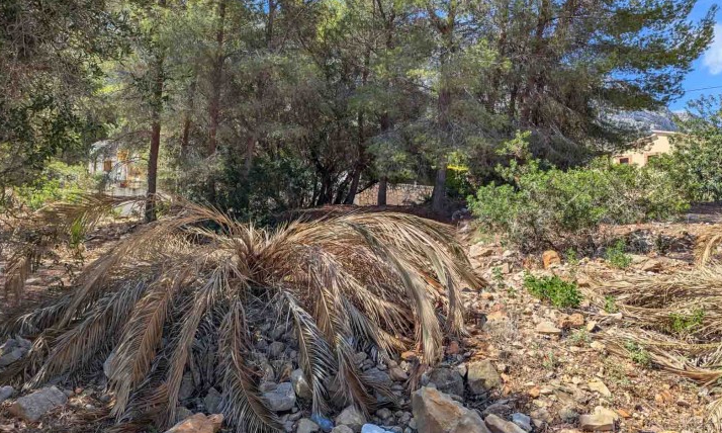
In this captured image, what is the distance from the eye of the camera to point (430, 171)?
12.2 metres

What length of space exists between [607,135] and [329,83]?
6.30 m

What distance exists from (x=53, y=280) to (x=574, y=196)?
515 centimetres

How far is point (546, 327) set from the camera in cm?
398

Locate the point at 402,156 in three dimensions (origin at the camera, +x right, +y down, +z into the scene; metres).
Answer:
(0.78, -1.12, 10.03)

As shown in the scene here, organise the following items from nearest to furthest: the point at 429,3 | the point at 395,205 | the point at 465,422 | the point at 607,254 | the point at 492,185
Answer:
the point at 465,422 < the point at 607,254 < the point at 492,185 < the point at 429,3 < the point at 395,205

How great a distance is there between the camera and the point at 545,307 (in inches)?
172

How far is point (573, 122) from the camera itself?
11.4m

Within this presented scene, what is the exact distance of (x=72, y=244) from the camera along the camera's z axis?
4470mm

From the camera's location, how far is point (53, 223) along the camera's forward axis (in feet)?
14.3

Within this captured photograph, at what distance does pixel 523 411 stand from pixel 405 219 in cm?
169

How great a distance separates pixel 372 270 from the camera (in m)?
4.19

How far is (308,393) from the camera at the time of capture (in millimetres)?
3384

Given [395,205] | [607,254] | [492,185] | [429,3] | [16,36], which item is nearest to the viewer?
[16,36]

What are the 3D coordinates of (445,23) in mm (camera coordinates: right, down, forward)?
(1663, -3795, 10603)

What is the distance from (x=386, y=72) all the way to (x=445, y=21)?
1664 mm

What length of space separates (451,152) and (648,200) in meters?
3.99

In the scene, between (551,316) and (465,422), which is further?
(551,316)

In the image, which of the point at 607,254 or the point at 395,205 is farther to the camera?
the point at 395,205

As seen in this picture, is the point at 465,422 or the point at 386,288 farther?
the point at 386,288

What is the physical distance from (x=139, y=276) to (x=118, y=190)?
334 inches

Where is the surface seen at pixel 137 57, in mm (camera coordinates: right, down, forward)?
(-2895, -2059, 6972)

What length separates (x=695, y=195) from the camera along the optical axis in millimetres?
9766
